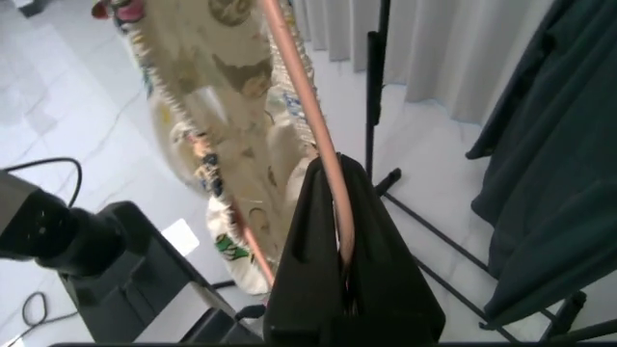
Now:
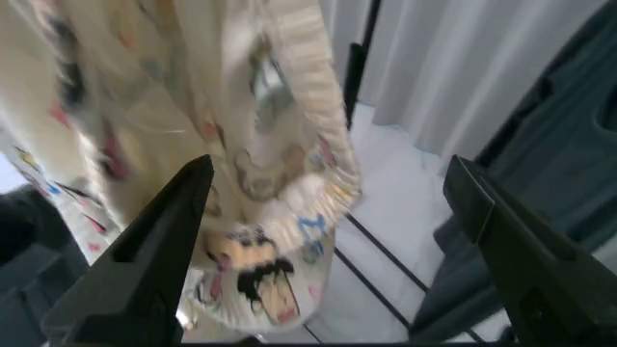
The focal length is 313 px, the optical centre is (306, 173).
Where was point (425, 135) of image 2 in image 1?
[461, 106]
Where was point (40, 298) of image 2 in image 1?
[136, 292]
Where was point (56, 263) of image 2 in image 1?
[142, 265]
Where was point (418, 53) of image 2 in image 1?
[443, 24]
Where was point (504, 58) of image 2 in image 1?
[537, 13]
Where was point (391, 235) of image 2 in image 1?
[437, 212]
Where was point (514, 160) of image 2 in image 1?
[547, 124]
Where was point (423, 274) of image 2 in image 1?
[475, 248]
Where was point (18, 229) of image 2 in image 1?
[111, 240]
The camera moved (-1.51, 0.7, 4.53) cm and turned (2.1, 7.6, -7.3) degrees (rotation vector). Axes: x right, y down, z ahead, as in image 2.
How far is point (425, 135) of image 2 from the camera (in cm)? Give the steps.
Match in image 1: (461, 106)
Lens distortion: small
Corrected for the turn = (461, 106) rotated by (-2.1, -7.6, 7.3) degrees = (418, 138)
Parallax in x = 418 − 425 = -7 px, too small to triangulate
Depth by eye ≈ 143.3 cm
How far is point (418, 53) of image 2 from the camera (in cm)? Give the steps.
Match in image 1: (443, 24)
Lens distortion: small
Corrected for the turn = (443, 24) rotated by (-2.1, -7.6, 7.3) degrees = (410, 60)
Parallax in x = 410 − 418 = -8 px, too small to triangulate
Depth by eye ≈ 128.5 cm
